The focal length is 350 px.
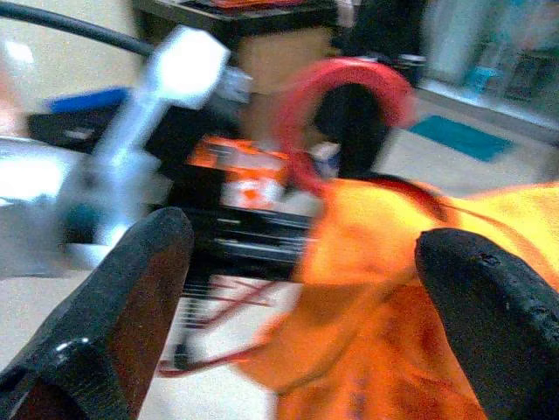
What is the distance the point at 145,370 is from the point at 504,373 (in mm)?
72

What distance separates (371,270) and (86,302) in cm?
8.6

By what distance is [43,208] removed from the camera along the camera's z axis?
0.145 metres

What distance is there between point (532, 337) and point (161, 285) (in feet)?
0.234

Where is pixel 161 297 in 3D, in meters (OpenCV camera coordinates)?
(-0.026, 0.020, 0.079)

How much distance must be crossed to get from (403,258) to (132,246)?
8.0 centimetres

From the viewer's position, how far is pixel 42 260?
0.154m

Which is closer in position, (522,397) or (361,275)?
(522,397)

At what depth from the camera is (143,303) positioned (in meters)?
0.069

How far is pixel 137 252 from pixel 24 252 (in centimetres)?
11.5

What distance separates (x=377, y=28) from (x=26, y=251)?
0.899m

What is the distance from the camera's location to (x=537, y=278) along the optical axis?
0.230ft

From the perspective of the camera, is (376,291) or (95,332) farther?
(376,291)

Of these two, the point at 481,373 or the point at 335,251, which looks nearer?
the point at 481,373

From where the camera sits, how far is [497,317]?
0.225 feet

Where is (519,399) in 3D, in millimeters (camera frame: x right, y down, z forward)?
(45, 36, 66)

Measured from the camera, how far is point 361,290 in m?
0.121

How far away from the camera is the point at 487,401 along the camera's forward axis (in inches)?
2.94

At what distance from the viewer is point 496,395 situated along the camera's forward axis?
0.072 m

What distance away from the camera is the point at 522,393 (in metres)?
0.065

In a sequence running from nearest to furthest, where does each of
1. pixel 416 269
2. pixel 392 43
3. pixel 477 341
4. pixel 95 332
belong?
pixel 95 332
pixel 477 341
pixel 416 269
pixel 392 43

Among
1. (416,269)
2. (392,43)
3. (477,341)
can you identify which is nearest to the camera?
(477,341)

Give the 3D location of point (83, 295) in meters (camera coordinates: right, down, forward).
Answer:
(-0.035, 0.016, 0.063)
